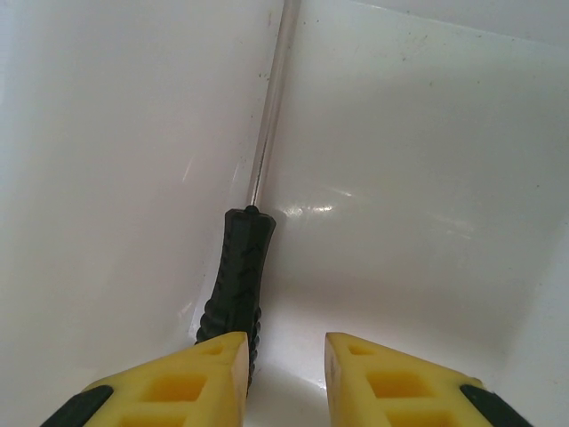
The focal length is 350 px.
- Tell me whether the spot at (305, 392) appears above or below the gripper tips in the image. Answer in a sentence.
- In the image, the spot at (305, 392) is below the gripper tips.
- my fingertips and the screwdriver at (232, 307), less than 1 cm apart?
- No
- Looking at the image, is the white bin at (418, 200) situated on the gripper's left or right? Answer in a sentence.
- The side of the gripper that the white bin at (418, 200) is on is the right.
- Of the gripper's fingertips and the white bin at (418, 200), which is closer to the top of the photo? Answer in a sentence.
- The white bin at (418, 200) is closer to the top edge than the gripper's fingertips.
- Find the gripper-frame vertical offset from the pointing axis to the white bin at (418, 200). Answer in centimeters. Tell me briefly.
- Go 3.1 cm up.
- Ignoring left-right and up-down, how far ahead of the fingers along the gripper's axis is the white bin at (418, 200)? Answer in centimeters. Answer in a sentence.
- Depth-wise, along the approach, the white bin at (418, 200) lies in front of the fingers by 2.8 cm.
